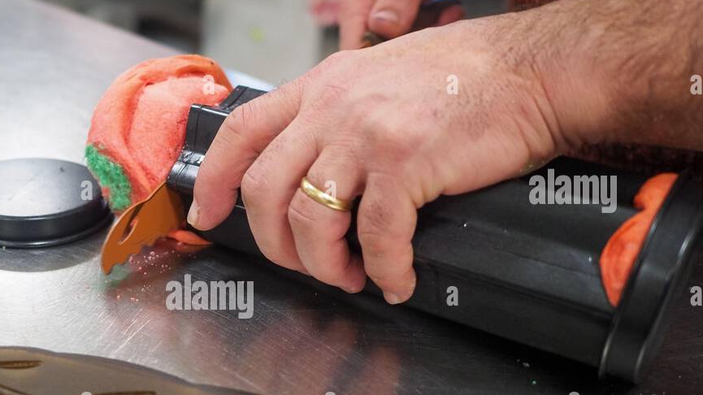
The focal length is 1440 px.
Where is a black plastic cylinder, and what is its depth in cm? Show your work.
Pixel: (522, 255)
Edges: (171, 175), (679, 289)
Size in the image = sqrt((679 - 171)^2 + (289 - 175)^2) = 521 px
Real size ≈ 20.1 cm
Distance from the camera = focal length * real size / size in the image = 1440 * 20.1 / 521 = 55.6 cm
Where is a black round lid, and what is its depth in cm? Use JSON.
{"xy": [26, 202], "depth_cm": 66.6}
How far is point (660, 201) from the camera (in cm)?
54.0
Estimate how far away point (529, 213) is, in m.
0.559
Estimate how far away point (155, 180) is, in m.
0.636
